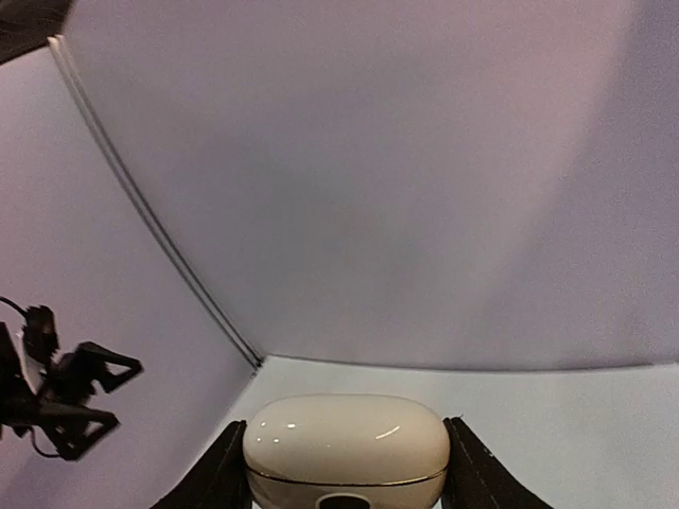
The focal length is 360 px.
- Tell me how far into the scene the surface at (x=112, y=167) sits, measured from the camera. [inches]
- It's roughly 26.2 inches from the lens.
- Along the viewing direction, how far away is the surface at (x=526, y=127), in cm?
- 33.5 centimeters.
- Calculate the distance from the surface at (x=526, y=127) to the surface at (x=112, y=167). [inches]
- The distance is about 30.3 inches.
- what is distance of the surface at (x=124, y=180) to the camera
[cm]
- Somewhere near 68.0 centimeters.
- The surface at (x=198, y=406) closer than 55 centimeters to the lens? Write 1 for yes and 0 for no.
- 0
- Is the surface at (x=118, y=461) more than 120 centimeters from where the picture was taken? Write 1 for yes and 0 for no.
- 0
